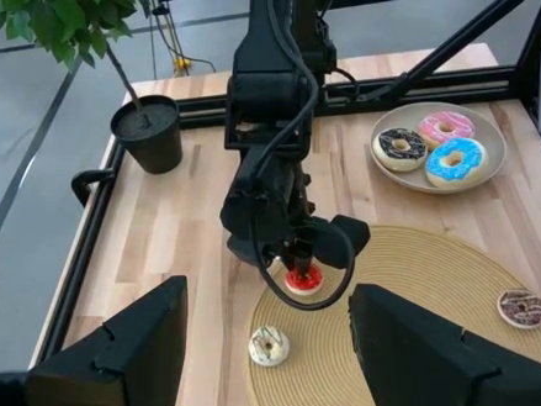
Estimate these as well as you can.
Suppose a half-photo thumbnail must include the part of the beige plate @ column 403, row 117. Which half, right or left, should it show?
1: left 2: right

2

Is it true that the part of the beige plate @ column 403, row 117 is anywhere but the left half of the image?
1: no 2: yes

2

